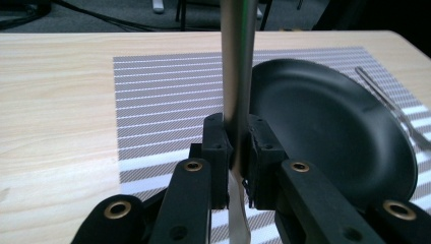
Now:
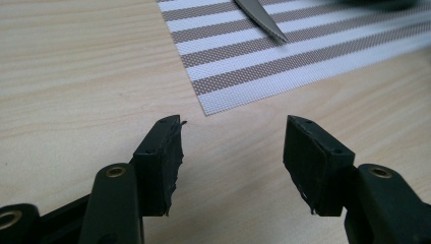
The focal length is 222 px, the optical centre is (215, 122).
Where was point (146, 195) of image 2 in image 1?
on the gripper
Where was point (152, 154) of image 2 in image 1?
on the gripper
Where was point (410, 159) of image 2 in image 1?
out of view
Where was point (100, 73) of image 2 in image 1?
out of view
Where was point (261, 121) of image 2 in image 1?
out of view
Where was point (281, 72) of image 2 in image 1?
out of view
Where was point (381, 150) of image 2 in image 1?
out of view
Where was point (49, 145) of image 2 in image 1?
out of view
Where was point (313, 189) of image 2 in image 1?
on the gripper
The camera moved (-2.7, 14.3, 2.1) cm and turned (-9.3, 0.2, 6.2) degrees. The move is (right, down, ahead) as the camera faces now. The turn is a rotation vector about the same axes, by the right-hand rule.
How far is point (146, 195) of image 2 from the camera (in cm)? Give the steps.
Same point in image 1: it moves with the camera, so can't triangulate
Depth by eye ~ 7.2 cm
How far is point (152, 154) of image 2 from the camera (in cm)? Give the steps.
Same point in image 1: it moves with the camera, so can't triangulate
Depth by eye ~ 6.9 cm
